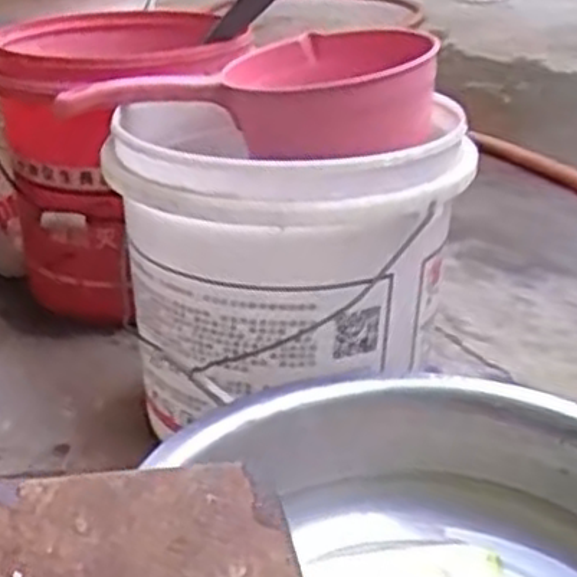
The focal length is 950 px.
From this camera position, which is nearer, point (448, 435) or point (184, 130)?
point (448, 435)

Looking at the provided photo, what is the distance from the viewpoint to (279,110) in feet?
2.175

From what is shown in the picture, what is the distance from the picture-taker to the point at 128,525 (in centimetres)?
18.8

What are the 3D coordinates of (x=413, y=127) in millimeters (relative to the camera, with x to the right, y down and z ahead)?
(91, -118, 696)

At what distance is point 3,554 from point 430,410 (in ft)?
1.635

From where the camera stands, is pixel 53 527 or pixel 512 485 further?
pixel 512 485

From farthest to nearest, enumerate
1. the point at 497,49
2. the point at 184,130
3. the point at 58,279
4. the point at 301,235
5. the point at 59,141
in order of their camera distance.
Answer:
the point at 497,49, the point at 58,279, the point at 59,141, the point at 184,130, the point at 301,235

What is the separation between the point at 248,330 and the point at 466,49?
1.798 metres

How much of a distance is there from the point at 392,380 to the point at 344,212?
0.434 ft

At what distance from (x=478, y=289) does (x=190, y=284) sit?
1.714 feet

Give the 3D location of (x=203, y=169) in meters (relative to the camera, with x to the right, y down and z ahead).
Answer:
(-0.052, -0.073, 0.576)

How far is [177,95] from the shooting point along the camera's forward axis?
0.686 m

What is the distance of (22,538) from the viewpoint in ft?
0.583

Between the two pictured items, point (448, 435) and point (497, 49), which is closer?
point (448, 435)

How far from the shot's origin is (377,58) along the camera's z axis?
28.47 inches

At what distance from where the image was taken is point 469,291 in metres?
1.061

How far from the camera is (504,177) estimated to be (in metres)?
1.457

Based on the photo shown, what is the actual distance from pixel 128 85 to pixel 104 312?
0.889 ft

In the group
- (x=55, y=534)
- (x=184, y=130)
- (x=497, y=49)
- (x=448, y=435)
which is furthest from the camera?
(x=497, y=49)

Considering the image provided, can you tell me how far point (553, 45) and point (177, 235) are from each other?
177.1cm

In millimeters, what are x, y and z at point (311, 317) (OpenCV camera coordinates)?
(15, 18, 623)

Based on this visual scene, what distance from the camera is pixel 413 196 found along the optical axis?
599mm

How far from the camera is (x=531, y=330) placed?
96.0 centimetres
